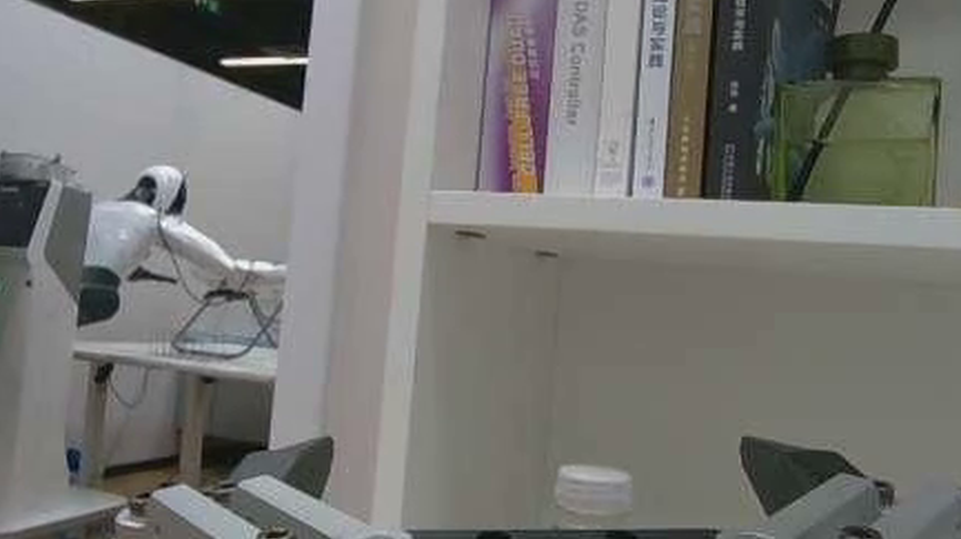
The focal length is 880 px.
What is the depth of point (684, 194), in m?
0.469
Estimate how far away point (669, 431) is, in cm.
64.5
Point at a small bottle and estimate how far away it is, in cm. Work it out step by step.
Position in the image: (591, 495)
Edges: (555, 496), (631, 496)
Size in the image = 631 − 555 = 76 px
Physical size ≈ 3.8 cm
Depth = focal length × physical size / size in the image = 880 × 3.8 / 76 = 44.0 cm
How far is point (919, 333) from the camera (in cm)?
58.7
